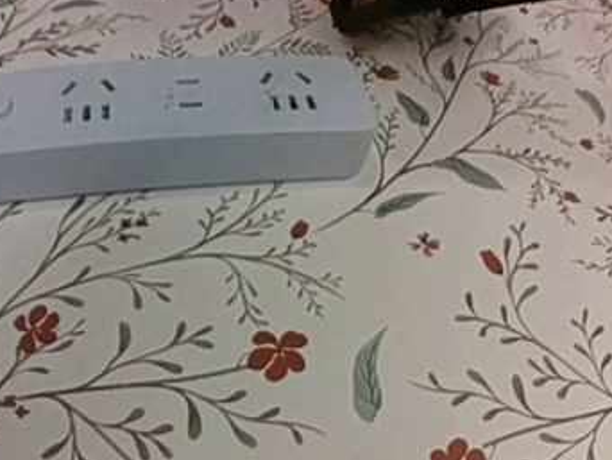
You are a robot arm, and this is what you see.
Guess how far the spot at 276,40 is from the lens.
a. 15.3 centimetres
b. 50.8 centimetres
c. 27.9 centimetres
c
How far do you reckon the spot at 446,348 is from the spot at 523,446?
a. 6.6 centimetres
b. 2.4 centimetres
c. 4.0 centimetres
c
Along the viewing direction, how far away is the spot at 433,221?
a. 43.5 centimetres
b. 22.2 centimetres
b
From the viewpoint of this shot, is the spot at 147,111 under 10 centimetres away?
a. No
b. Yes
a
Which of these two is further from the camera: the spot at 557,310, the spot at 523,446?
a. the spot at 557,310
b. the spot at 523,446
a
